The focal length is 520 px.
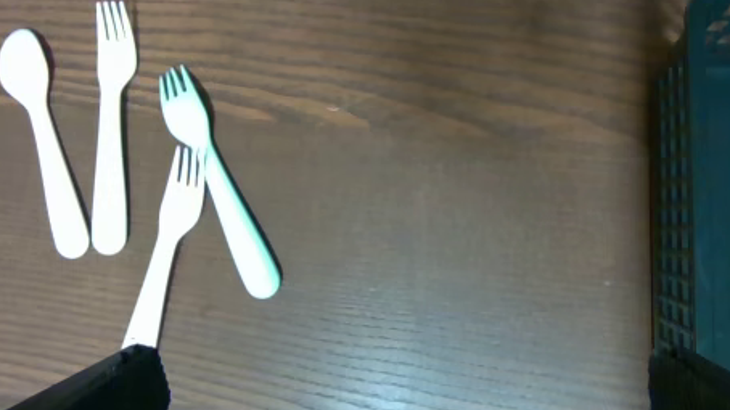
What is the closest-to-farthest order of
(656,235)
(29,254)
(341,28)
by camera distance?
1. (656,235)
2. (341,28)
3. (29,254)

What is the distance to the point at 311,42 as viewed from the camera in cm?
33.4

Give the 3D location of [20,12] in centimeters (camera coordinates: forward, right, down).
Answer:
(37.0, -23.7, -13.3)

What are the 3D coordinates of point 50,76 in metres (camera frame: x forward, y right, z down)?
(0.363, -0.211, -0.087)

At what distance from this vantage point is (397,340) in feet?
1.034

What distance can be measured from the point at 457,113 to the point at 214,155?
0.510 ft

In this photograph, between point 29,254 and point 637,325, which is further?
point 29,254

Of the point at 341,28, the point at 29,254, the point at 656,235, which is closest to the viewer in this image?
the point at 656,235

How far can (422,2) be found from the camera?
1.061ft

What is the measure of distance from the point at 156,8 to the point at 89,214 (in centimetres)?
14.3

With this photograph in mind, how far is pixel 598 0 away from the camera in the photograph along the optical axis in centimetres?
30.5

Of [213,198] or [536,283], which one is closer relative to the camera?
[536,283]

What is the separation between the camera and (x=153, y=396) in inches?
3.88

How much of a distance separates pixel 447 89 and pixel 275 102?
0.109m

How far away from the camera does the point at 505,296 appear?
1.004 feet

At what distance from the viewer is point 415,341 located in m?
0.313

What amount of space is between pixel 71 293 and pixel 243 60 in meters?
0.188

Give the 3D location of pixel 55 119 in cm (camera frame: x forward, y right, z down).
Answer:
(36.0, -20.6, -5.7)

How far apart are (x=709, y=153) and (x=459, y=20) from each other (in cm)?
16.8

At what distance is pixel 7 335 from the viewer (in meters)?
0.357

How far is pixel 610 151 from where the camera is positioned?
11.81 inches

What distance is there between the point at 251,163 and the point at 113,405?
259 mm

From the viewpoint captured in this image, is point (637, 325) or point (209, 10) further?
point (209, 10)
